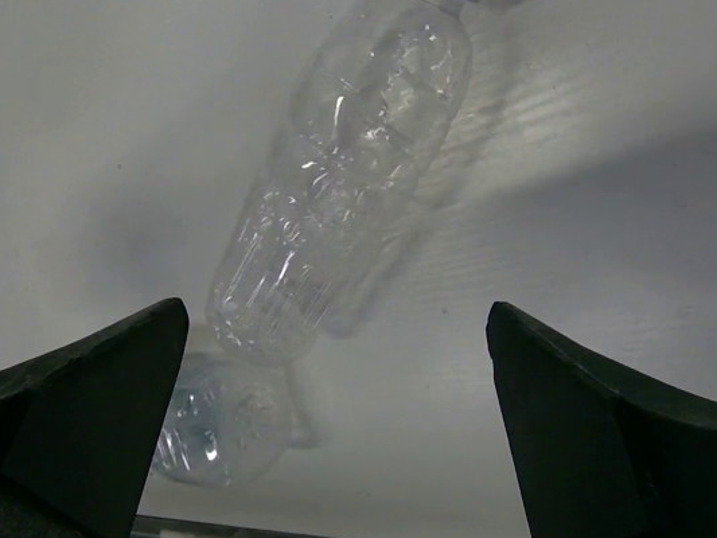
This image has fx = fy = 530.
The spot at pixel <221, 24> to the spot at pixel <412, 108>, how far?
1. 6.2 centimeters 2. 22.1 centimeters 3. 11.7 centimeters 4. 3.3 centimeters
3
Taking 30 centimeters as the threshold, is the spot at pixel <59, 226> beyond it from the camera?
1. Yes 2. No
1
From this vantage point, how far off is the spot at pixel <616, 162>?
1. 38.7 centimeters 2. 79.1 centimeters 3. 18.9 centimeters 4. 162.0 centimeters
3
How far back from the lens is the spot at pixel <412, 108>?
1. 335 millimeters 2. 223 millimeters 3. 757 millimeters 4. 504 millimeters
2
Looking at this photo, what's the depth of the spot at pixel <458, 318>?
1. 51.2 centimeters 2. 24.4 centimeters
2
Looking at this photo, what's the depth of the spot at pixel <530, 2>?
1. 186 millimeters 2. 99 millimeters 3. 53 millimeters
1
